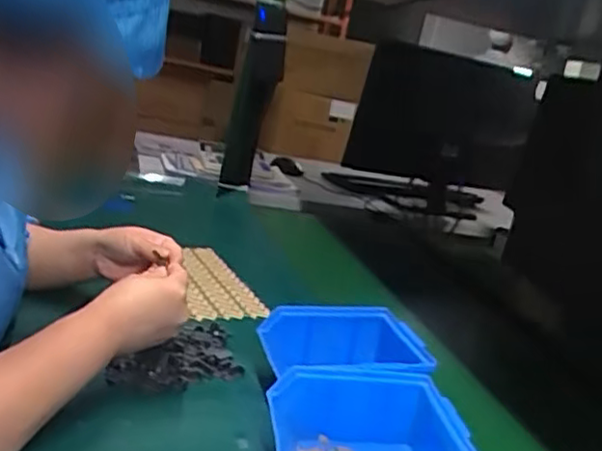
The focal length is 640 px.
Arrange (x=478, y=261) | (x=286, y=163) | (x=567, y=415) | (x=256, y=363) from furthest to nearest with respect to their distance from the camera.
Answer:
(x=286, y=163), (x=478, y=261), (x=567, y=415), (x=256, y=363)

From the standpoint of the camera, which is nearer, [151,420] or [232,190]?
[151,420]

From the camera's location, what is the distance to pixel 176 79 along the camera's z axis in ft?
7.495

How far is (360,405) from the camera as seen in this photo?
529mm

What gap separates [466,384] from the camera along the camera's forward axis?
0.733 meters

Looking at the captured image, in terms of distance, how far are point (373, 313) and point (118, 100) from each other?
0.335 meters

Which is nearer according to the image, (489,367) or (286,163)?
(489,367)

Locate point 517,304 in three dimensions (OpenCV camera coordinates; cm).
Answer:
(44.7, 16.2, 132.8)

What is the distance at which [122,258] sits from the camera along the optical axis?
660mm

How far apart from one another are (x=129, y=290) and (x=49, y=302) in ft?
0.705

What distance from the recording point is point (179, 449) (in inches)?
19.66

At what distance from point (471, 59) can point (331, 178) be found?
0.486 meters

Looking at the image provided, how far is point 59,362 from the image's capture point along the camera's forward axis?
0.498 m

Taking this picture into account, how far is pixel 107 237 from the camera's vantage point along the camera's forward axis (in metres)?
0.663

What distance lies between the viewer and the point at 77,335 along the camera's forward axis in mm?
498

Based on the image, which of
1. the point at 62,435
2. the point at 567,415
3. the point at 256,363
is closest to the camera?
the point at 62,435

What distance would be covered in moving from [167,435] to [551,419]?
825 mm

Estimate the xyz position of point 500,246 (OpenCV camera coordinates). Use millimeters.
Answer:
(440, 46, 1421)

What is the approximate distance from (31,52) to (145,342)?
0.241 m

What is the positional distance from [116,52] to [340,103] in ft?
5.731

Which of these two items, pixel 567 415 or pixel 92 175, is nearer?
pixel 92 175

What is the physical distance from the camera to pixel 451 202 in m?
1.753

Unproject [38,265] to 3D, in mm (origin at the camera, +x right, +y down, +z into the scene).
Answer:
(-282, 43, 690)
